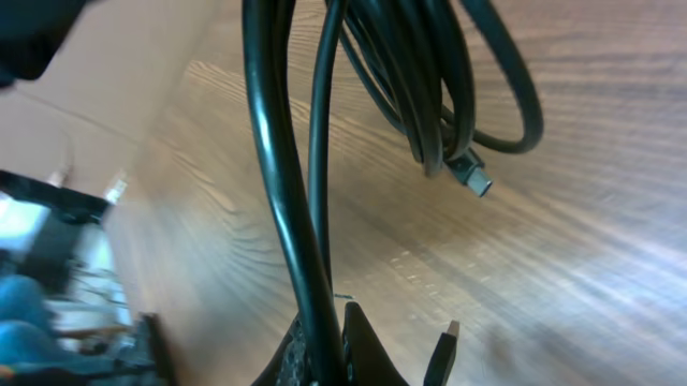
The surface at (308, 345): less than 4.7 cm from camera? Yes or no?
Answer:
no
Relative to the camera, is the surface at (617, 329) nearer than the surface at (420, 312)? Yes or no?
Answer:
yes
Checking: how far is the surface at (561, 84) from my camera right now, in cm?
Answer:
approximately 24.5 cm
